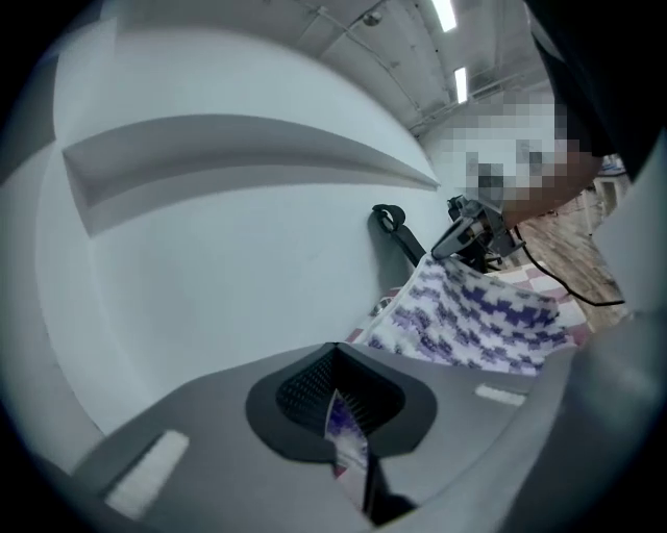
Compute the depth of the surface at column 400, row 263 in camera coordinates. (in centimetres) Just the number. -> 94.3
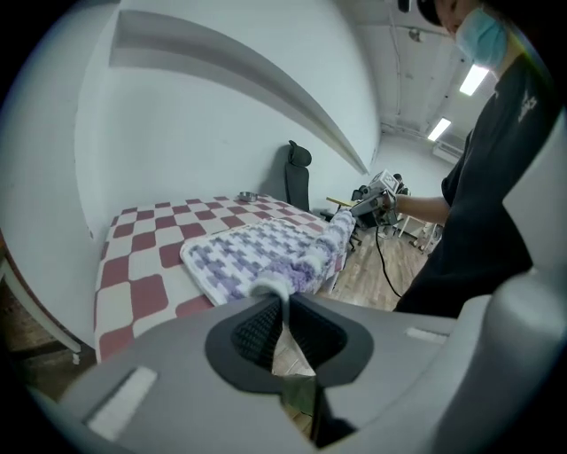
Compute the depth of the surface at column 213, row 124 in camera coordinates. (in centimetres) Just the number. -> 51.0
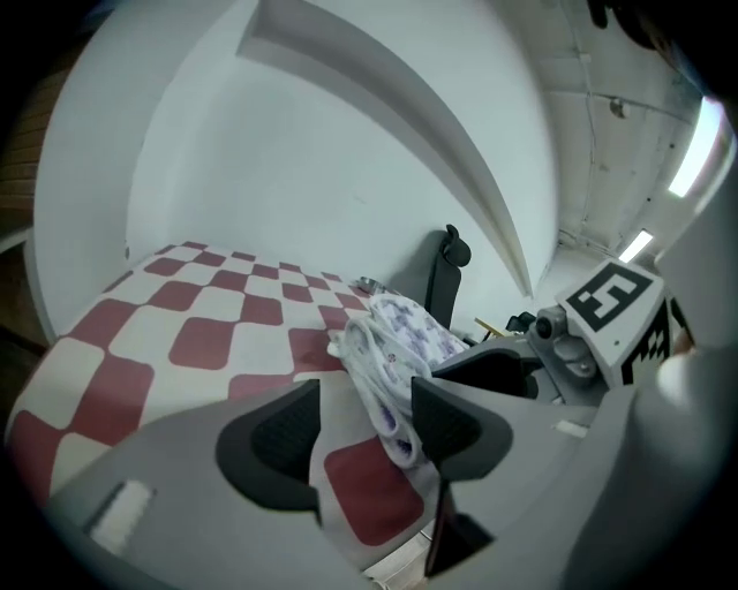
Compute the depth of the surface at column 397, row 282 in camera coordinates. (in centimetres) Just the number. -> 86.3
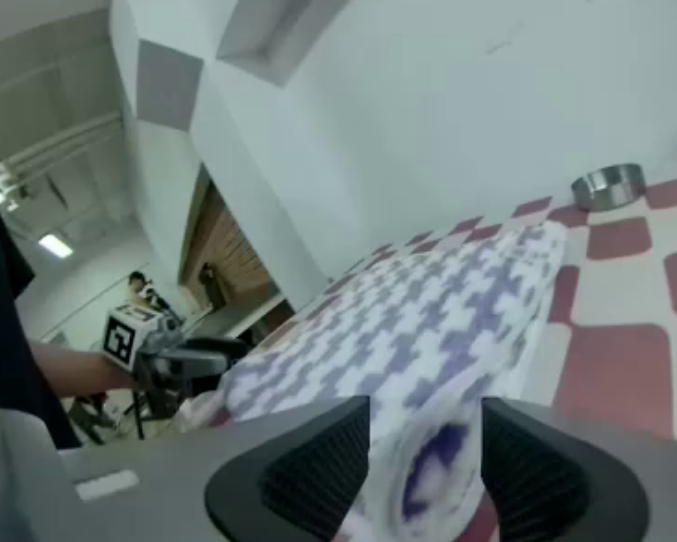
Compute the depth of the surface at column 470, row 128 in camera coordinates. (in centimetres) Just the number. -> 46.3
